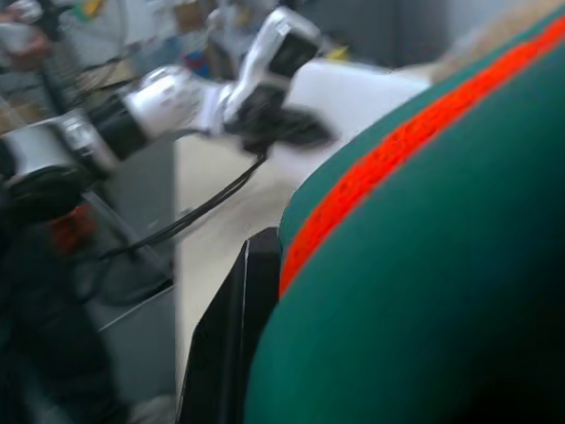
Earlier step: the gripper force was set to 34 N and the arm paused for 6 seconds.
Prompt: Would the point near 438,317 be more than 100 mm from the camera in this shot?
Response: nope

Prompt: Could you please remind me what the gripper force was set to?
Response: 34 N

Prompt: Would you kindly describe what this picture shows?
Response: A blurry workshop scene with a white and black robot arm over a pale table, and a large green object with a bright stripe close to the camera.

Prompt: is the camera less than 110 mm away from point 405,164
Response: yep

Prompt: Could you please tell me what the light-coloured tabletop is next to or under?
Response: The light-coloured tabletop is under the dark gripper at the end of the robot arm.

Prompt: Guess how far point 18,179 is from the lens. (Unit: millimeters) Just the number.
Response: 304

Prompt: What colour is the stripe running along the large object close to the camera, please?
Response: The stripe is bright orange-red.

